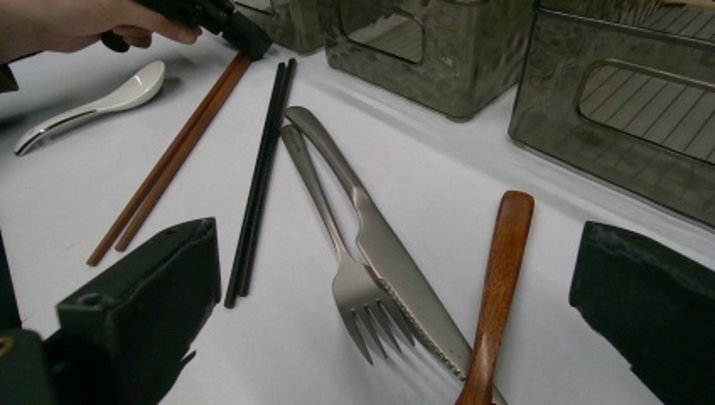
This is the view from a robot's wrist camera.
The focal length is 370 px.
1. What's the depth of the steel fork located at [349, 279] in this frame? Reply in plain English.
The camera is separated from the steel fork located at [349, 279] by 17.4 centimetres.
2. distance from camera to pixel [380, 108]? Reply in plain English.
Pixel [380, 108] appears at a camera distance of 26.9 centimetres.
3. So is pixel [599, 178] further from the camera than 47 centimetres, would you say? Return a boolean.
false
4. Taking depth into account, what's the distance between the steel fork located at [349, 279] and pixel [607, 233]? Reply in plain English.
The segment joining the steel fork located at [349, 279] and pixel [607, 233] has a length of 11.6 centimetres.
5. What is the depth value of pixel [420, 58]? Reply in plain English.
Along the camera's viewing axis, pixel [420, 58] is 23.7 centimetres out.
